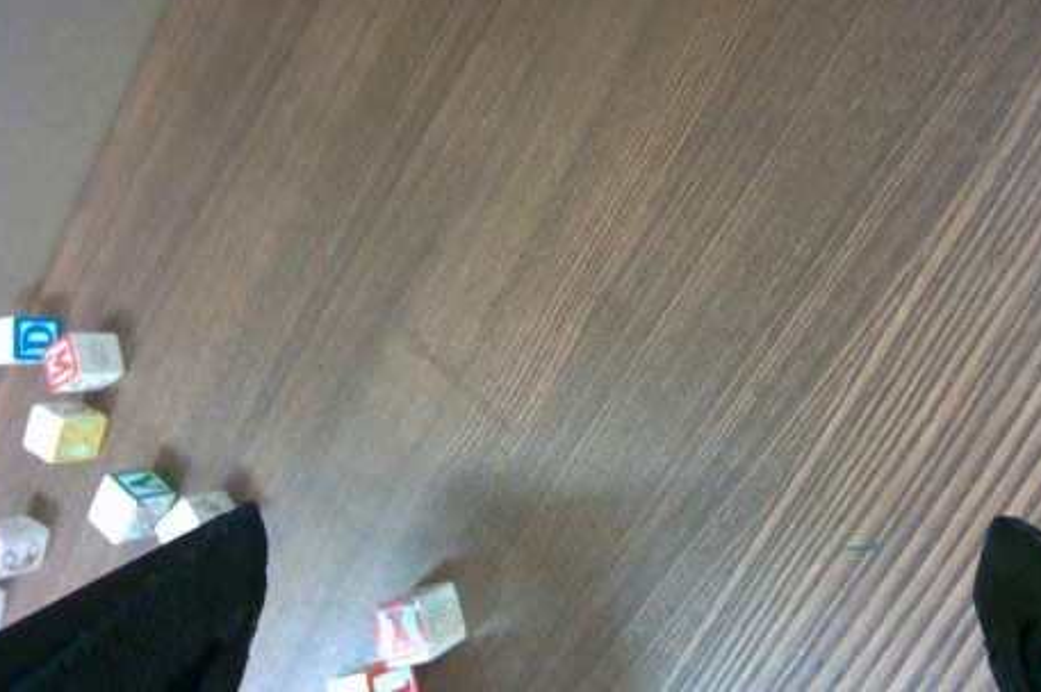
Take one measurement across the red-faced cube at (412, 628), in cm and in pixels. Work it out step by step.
Physical size ≈ 4.2 cm
Edges: (374, 638), (462, 616)
Size in pixels = √((462 - 374)² + (638 - 616)²) = 91 px
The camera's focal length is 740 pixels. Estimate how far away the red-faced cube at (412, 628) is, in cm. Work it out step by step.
Distance from the camera = focal length × physical size / size in pixels = 740 × 4.2 / 91 = 34.2 cm
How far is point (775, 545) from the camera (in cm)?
32.0
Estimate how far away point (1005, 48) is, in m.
0.304
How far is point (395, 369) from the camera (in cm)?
40.3
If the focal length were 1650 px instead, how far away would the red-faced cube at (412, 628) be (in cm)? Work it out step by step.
Distance from the camera = focal length × physical size / size in pixels = 1650 × 4.2 / 91 = 76.2 cm
